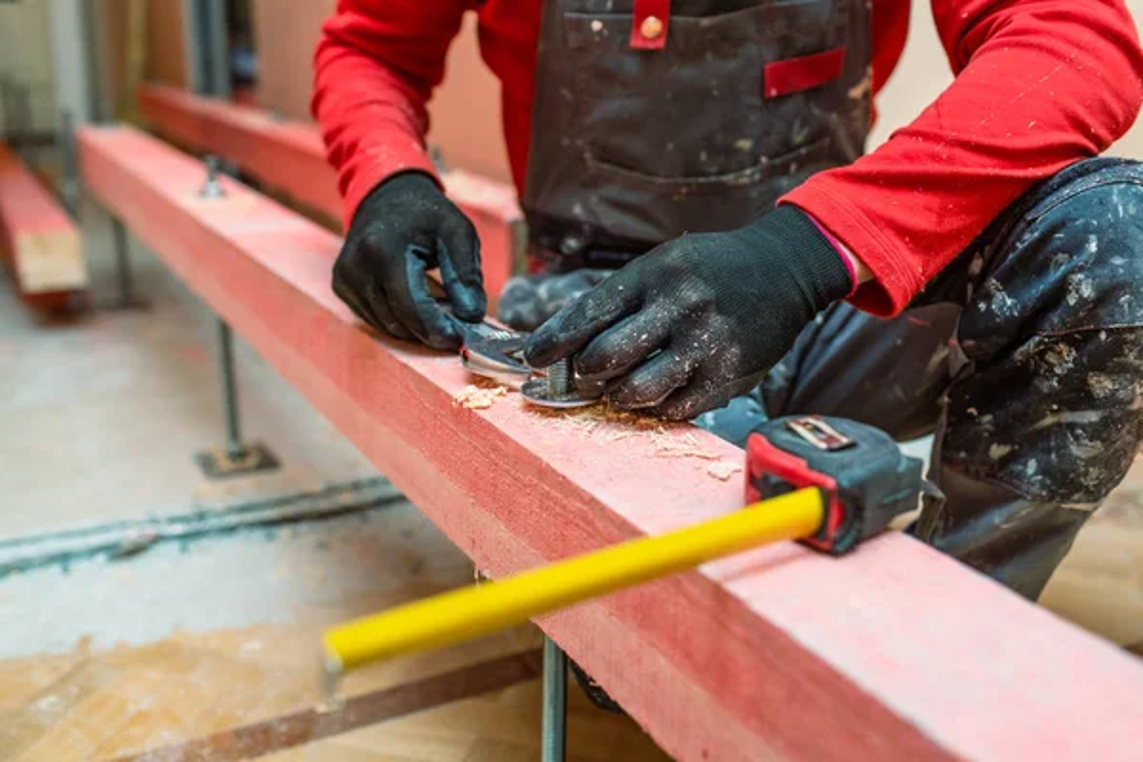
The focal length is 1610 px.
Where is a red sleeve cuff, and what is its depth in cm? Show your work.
Location: (863, 248)
Opposite edges: (806, 183), (907, 305)
Span in pixels = sqrt((907 - 806)^2 + (305 - 183)^2) = 158 px
Actual span ≈ 9.7 cm
Depth = focal length * actual span / span in pixels = 1610 * 9.7 / 158 = 98.8 cm
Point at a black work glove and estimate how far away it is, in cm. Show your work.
Location: (700, 317)
Opposite edges: (536, 366), (841, 260)
Span in pixels = sqrt((841 - 536)^2 + (366 - 260)^2) = 323 px
Actual span ≈ 18.9 cm
Depth = focal length * actual span / span in pixels = 1610 * 18.9 / 323 = 94.2 cm
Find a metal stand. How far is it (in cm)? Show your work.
Location: (235, 446)
Opposite edges: (221, 319), (237, 475)
Span in pixels = sqrt((237 - 221)^2 + (475 - 319)^2) = 157 px
Actual span ≈ 17.0 cm
Depth = focal length * actual span / span in pixels = 1610 * 17.0 / 157 = 174.3 cm
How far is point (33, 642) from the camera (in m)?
1.31
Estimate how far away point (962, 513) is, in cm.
109.1
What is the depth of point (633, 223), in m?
1.28
